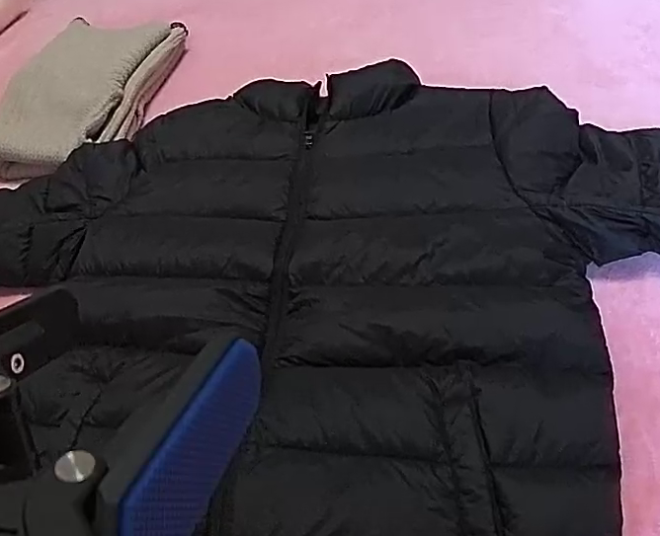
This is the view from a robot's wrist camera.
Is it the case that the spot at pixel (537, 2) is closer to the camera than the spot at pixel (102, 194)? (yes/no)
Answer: no
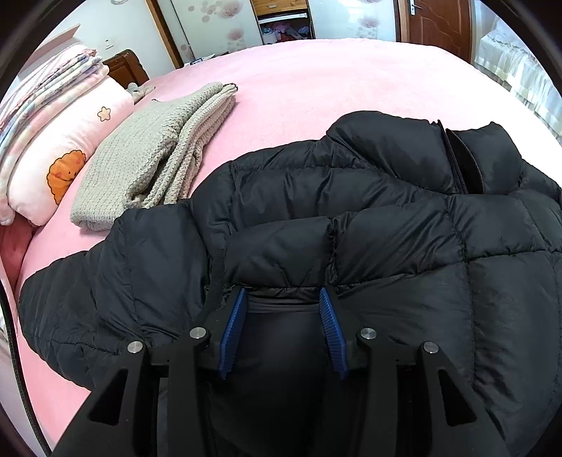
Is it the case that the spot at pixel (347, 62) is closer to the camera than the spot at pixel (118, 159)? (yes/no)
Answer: no
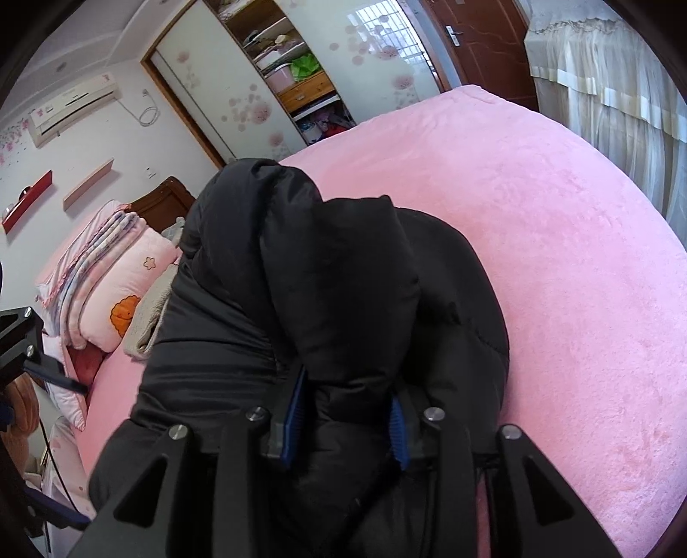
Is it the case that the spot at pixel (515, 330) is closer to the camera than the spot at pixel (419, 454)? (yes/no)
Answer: no
